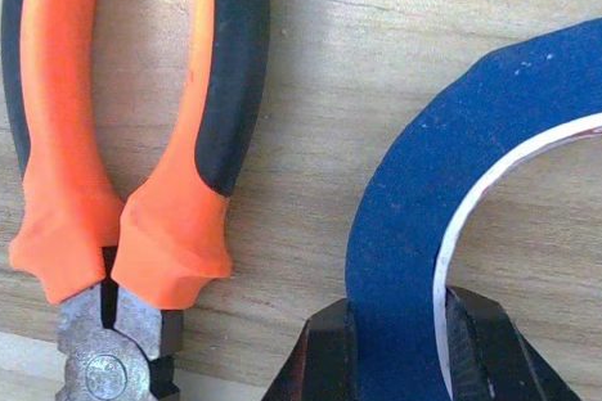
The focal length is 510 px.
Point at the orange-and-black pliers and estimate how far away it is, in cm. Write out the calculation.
Pixel: (122, 266)
Opposite edges: (10, 258), (229, 258)
Span in the image = 229 − 10 = 219 px
Real span ≈ 4.5 cm
Depth = focal length × real span / span in the image = 510 × 4.5 / 219 = 10.5 cm
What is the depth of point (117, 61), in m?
0.116
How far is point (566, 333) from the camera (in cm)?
11.0
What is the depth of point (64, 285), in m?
0.103
